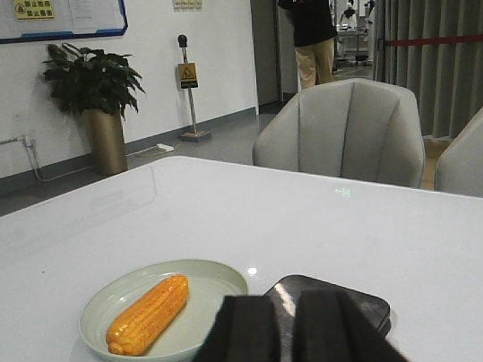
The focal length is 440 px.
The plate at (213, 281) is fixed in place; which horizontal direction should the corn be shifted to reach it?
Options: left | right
right
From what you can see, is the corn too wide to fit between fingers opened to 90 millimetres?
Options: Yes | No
No
